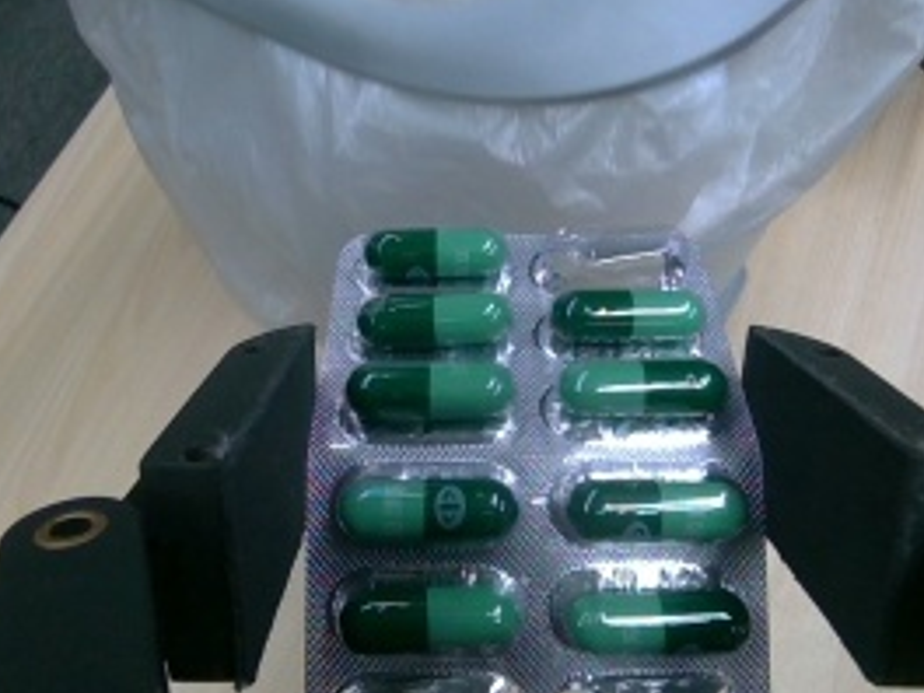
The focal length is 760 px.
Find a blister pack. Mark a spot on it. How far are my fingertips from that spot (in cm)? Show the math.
Where the fingertips would meet: at (526, 380), depth ≈ 11.4 cm
Blister pack: at (537, 502), depth ≈ 8.4 cm
Ahead = object depth − fingertip depth = 8.4 − 11.4 = -3.0 cm
Right of the fingertips ≈ -0.1 cm
Down from the fingertips ≈ 1.2 cm
Straight-line distance = √(ahead² + right² + down²) = √((-3.0)² + (-0.1)² + 1.2²) = 3.2 cm
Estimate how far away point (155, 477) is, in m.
0.065
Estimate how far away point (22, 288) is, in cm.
43.6
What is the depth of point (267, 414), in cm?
7.5
